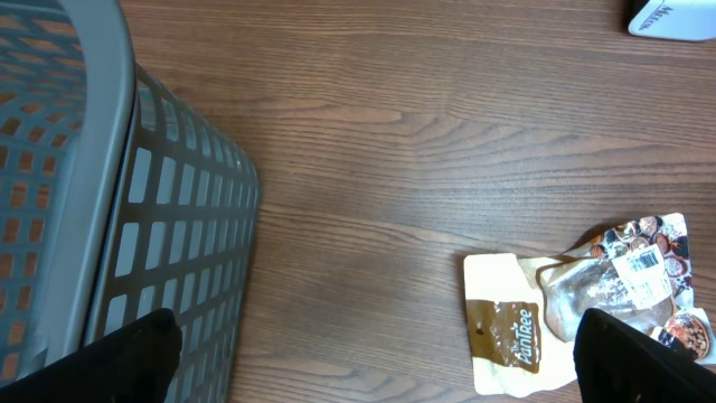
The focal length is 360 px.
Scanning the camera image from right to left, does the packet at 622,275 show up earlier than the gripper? Yes.
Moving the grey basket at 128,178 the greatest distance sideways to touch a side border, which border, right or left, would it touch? Right.
